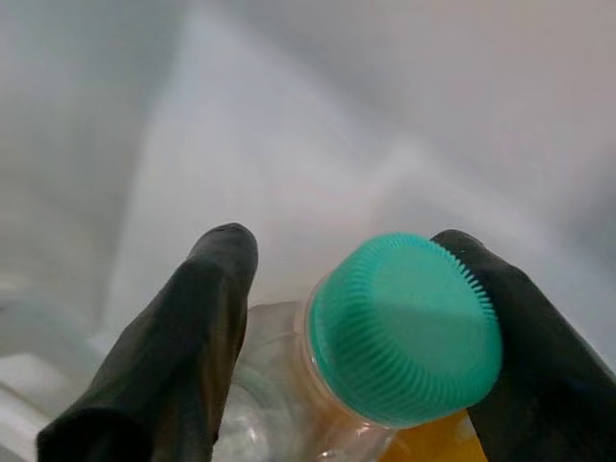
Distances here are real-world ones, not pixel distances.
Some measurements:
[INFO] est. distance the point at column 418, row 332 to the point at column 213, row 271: 3.7 centimeters
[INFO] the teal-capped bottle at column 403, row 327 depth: 6.3 centimeters
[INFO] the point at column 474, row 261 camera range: 8.3 centimeters
